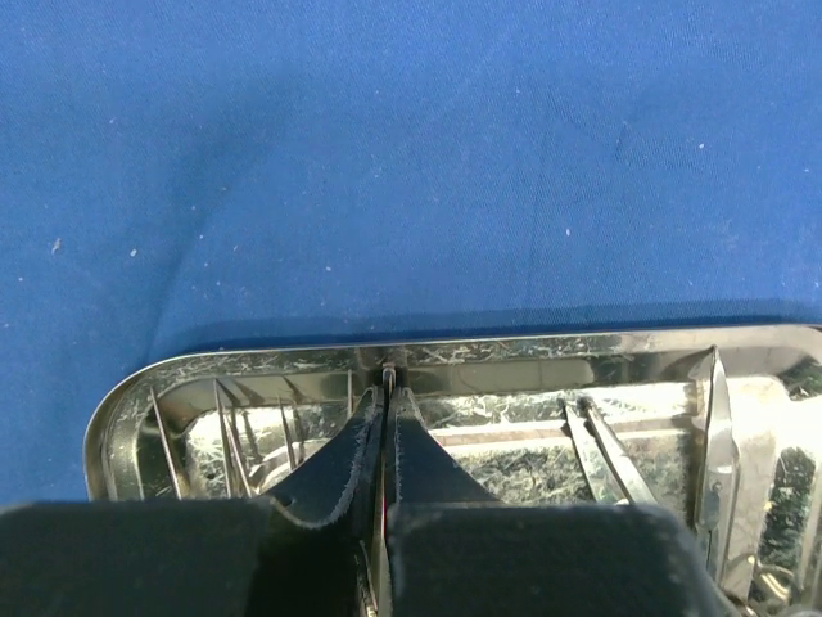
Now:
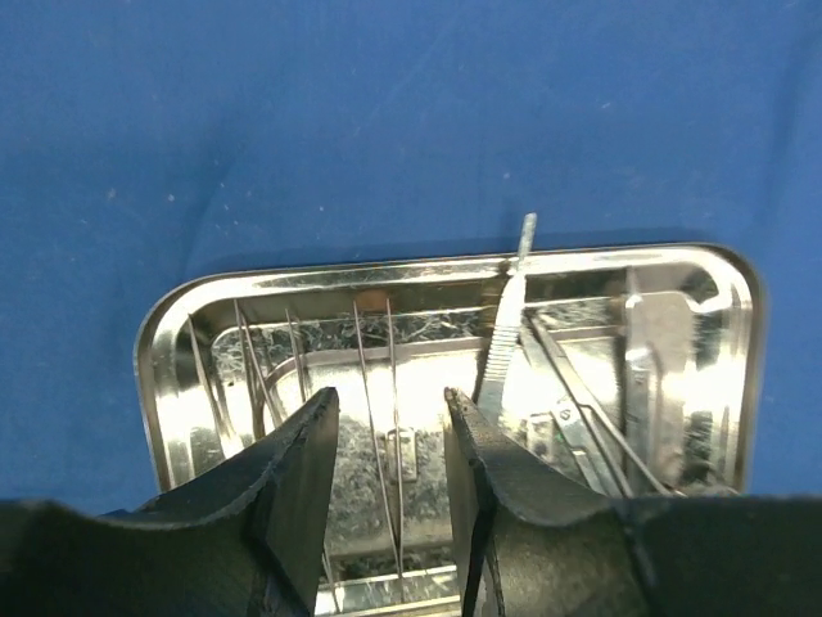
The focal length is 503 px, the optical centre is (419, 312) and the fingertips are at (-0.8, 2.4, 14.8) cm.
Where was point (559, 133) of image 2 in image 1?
[637, 180]
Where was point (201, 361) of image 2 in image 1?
[169, 453]
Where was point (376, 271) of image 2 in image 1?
[394, 349]
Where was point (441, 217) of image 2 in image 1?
[480, 283]
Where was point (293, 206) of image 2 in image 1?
[292, 264]
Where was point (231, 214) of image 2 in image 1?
[212, 272]
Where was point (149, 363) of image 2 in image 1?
[104, 457]
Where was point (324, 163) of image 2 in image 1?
[333, 213]
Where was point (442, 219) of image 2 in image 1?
[481, 285]
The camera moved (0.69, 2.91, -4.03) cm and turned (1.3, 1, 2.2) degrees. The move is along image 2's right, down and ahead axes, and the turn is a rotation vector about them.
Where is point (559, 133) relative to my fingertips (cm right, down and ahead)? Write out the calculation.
Match in image 1: (637, 180)
Lens distortion: small
Corrected for the turn = (637, 180) rotated by (-1.3, -1, -2.2) degrees = (620, 185)
Parallax in x = 620 − 559 = 61 px
Pixels from centre = 620 − 419 = 201 px
Depth = (focal length × move right − pixels from centre × move ahead) ÷ parallax = (503 × 0.69 − 201 × (-4.03)) ÷ 61 = (347.07 − (-810.03)) ÷ 61 = 1157.1 ÷ 61 = 19.0 cm
Right of the camera = (x − centre x) × depth ÷ focal length = (559 − 419) × 19.0 ÷ 503 = 5.3 cm
Down from the camera = (y − centre y) × depth ÷ focal length = (133 − 312) × 19.0 ÷ 503 = -6.8 cm
Offset = (right, down, depth) − fingertips = (5.3, -6.8, 19.0) − (-0.8, 2.4, 14.8) = (6.1, -9.2, 4.2) cm
Between the fingers? no
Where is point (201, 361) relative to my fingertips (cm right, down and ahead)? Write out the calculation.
Match in image 1: (169, 453)
Lens distortion: small
Corrected for the turn = (169, 453) rotated by (-1.3, -1, -2.2) degrees = (162, 477)
Parallax in y = 477 − 361 = 116 px
Pixels from centre = 477 − 312 = 165 px
Depth = (focal length × move down − pixels from centre × move ahead) ÷ parallax = (503 × 2.91 − 165 × (-4.03)) ÷ 116 = (1463.73 − (-664.95)) ÷ 116 = 2128.68 ÷ 116 = 18.4 cm
Right of the camera = (x − centre x) × depth ÷ focal length = (201 − 419) × 18.4 ÷ 503 = -8.0 cm
Down from the camera = (y − centre y) × depth ÷ focal length = (361 − 312) × 18.4 ÷ 503 = 1.8 cm
Offset = (right, down, depth) − fingertips = (-8.0, 1.8, 18.4) − (-0.8, 2.4, 14.8) = (-7.2, -0.6, 3.6) cm
Between the fingers? no
